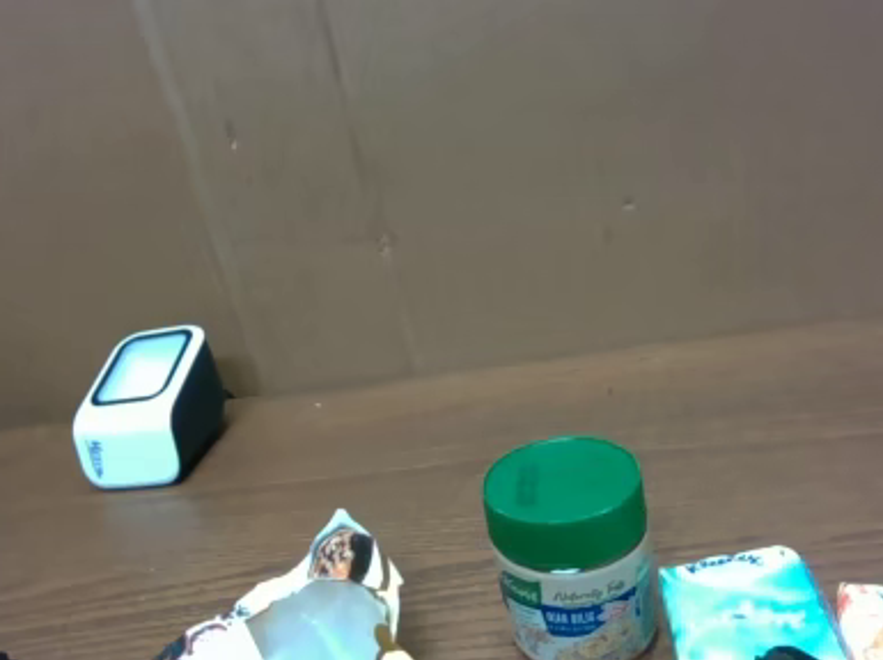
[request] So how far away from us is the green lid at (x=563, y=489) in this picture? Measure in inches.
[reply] Somewhere near 12 in.
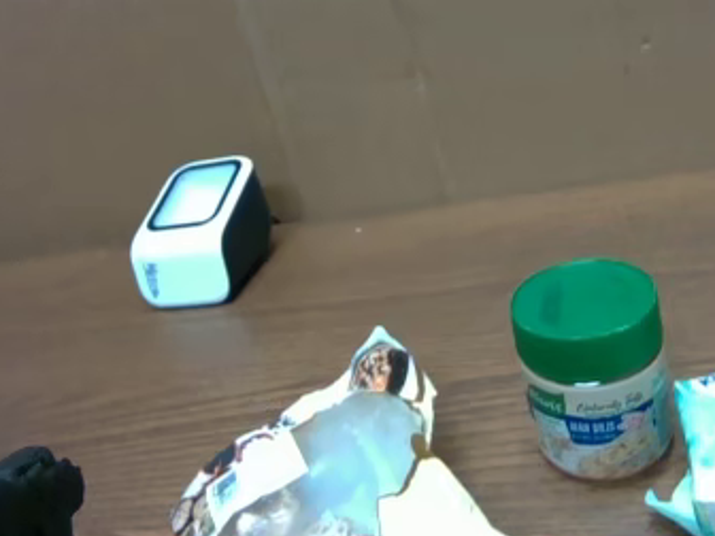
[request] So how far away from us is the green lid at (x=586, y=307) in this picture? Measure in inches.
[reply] Somewhere near 12 in.
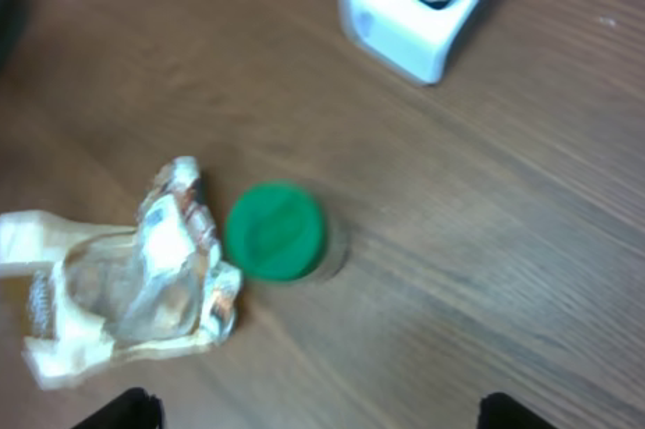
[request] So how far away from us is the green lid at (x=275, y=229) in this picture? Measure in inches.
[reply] Somewhere near 11 in.
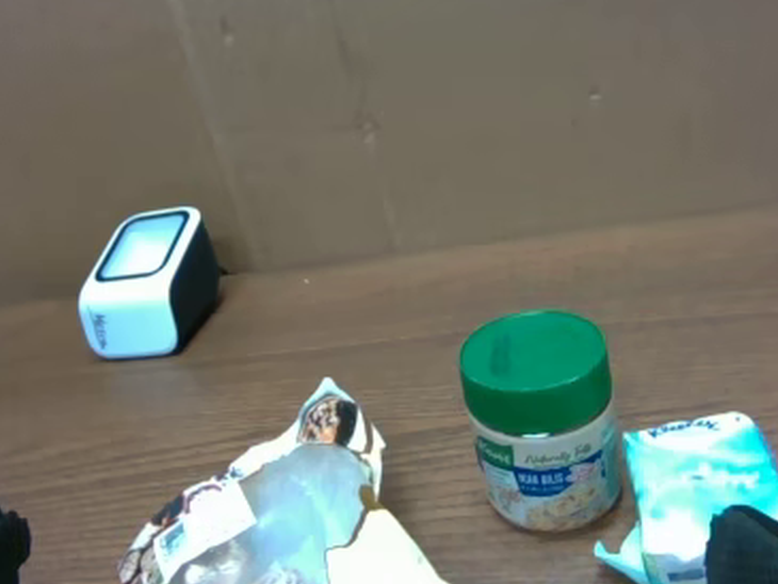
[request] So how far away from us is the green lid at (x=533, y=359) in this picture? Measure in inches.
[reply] Somewhere near 12 in.
